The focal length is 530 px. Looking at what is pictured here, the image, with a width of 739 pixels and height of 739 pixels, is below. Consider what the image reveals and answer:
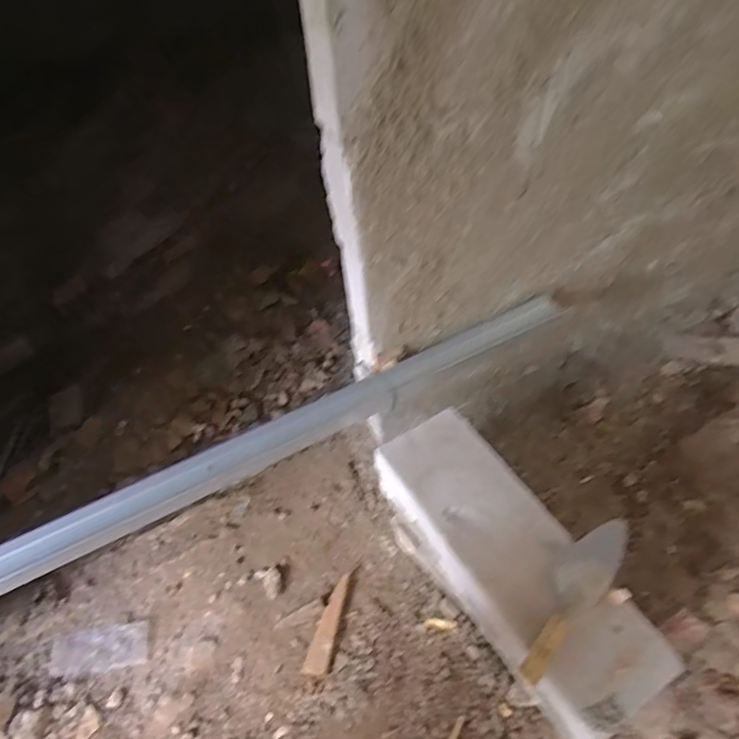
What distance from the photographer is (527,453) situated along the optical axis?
1.30 metres

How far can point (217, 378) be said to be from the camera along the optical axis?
155.2 centimetres

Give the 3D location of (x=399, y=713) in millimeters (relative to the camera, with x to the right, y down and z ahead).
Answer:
(56, 649, 995)

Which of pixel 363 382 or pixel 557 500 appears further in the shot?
pixel 557 500

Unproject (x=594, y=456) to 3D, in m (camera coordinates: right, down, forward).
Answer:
(0.551, 0.212, 1.293)

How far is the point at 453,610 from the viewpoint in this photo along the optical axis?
3.540 feet

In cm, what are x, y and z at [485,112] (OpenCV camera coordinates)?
(17.0, -37.9, 77.8)

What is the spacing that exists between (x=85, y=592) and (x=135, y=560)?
11.7 centimetres

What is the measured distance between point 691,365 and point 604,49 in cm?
95.4

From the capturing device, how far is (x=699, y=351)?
4.803 ft

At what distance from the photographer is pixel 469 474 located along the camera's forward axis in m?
1.04

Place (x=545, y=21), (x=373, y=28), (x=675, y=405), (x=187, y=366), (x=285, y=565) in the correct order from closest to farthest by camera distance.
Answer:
1. (x=373, y=28)
2. (x=545, y=21)
3. (x=285, y=565)
4. (x=675, y=405)
5. (x=187, y=366)

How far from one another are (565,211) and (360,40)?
0.57 meters

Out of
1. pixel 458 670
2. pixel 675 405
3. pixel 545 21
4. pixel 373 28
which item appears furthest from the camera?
pixel 675 405

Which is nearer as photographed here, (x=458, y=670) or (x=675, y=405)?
(x=458, y=670)

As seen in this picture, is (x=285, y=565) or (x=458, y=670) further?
(x=285, y=565)

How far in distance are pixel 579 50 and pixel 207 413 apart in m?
1.20

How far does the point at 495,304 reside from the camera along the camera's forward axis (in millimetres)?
1117

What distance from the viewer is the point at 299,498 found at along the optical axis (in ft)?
4.16

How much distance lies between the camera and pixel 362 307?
3.154 feet

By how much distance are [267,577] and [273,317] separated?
32.55 inches

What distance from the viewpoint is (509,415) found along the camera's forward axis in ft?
4.44

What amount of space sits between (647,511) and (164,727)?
3.609ft
